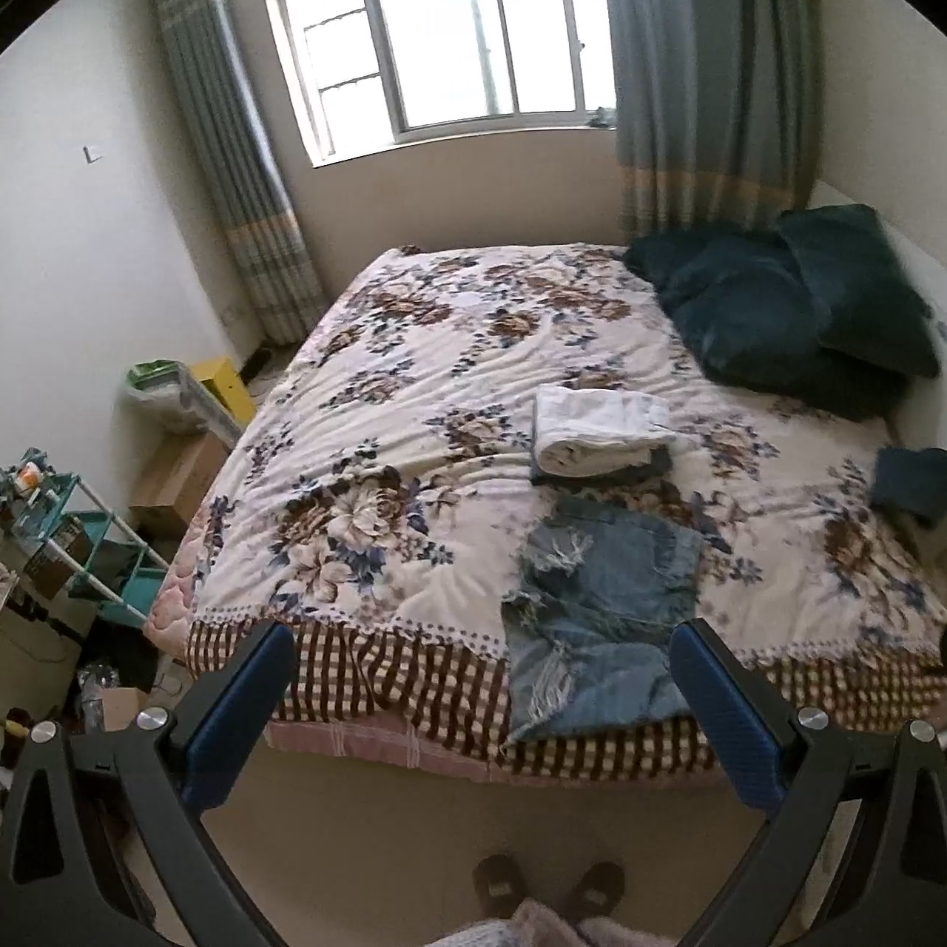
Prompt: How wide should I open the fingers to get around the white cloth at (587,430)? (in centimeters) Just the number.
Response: 28

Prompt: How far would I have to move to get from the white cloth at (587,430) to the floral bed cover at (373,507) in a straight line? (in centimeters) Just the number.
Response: 46

